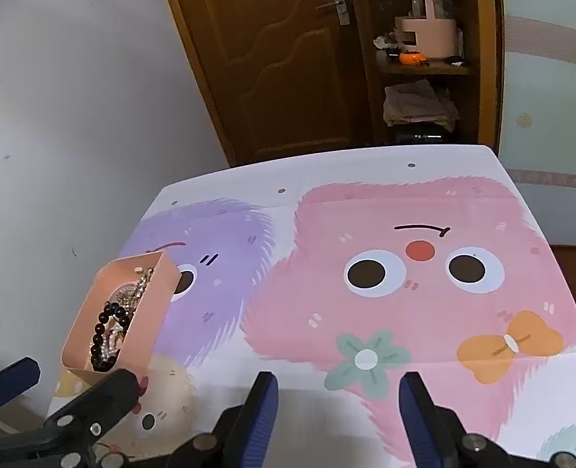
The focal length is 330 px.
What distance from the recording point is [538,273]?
0.275 metres

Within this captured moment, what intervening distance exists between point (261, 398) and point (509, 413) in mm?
222

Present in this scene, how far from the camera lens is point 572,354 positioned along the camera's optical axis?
0.195m

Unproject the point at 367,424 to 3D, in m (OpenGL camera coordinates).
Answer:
(0.061, -0.151, -0.219)

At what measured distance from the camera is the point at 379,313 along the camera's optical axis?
11.78 inches

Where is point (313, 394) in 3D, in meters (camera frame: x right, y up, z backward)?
(0.020, -0.137, -0.255)

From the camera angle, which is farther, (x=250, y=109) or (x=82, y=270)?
(x=250, y=109)

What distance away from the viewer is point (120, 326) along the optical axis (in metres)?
0.380

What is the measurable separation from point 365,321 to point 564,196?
1105 millimetres

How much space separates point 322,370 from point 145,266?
0.293 metres

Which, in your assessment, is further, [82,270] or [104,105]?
[104,105]

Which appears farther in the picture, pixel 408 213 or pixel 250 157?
pixel 250 157

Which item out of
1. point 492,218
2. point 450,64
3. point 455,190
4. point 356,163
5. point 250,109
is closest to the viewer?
point 492,218

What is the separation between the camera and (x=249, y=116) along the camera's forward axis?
1.694 metres

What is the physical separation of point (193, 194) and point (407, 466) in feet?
1.855

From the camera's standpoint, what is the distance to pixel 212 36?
4.624 feet

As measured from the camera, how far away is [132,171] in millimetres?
1172

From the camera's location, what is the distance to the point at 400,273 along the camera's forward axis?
0.330 meters

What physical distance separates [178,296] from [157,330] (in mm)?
55

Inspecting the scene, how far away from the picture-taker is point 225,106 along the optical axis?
167.6cm

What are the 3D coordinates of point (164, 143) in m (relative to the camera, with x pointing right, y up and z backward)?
(-0.562, 0.426, -1.363)

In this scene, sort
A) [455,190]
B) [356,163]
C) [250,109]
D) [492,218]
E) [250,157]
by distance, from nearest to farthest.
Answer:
[492,218] < [455,190] < [356,163] < [250,109] < [250,157]

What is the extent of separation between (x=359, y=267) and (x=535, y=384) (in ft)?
0.726
